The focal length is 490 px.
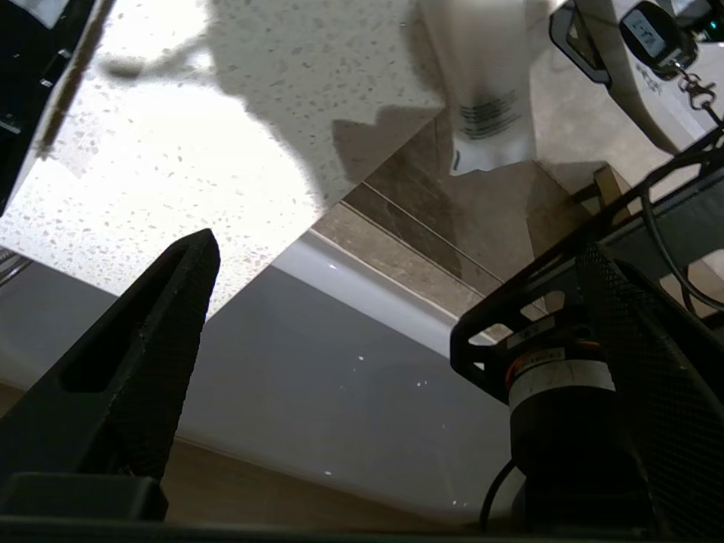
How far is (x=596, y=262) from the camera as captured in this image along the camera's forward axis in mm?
113

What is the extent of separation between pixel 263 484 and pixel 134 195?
54.95 inches

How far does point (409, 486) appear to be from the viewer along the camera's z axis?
1642 mm

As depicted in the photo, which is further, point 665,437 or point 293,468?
point 293,468

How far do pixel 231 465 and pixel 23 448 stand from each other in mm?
1504

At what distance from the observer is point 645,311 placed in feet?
0.308

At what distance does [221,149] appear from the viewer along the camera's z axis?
237mm

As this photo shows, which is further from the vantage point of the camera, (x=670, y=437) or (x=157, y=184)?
(x=157, y=184)

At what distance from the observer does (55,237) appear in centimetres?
28.8

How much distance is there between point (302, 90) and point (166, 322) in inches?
5.98

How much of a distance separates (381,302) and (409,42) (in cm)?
55.1

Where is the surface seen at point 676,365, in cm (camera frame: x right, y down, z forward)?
(5.3, 1.6, 8.2)

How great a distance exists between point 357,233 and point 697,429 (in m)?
0.583

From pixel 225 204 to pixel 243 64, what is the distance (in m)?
0.084

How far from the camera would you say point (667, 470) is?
0.282 feet

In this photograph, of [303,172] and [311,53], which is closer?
[311,53]

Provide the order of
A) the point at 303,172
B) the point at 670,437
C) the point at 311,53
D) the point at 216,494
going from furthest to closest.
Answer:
the point at 216,494, the point at 303,172, the point at 311,53, the point at 670,437

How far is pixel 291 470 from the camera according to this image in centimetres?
150.6

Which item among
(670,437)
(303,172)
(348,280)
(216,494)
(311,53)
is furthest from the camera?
(216,494)

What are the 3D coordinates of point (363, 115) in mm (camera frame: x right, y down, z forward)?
(1, -70, 219)

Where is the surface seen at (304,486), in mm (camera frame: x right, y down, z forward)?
(-191, 703, 1580)

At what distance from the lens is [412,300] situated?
72.4 cm

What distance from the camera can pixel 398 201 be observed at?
2.341 feet
